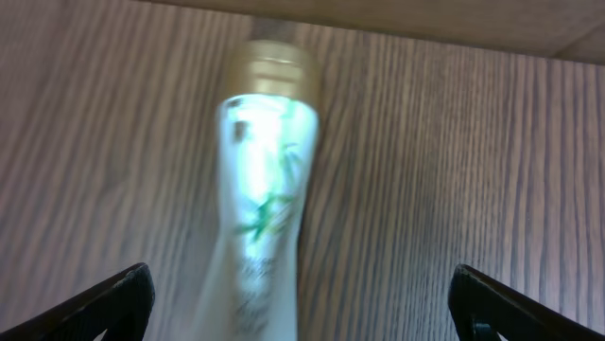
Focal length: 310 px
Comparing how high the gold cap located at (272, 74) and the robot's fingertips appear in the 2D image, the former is higher.
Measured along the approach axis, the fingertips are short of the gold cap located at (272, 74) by 6.7 centimetres.
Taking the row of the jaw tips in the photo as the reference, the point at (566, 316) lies below it.
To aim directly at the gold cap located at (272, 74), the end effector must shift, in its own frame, up.
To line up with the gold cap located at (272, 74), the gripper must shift left.
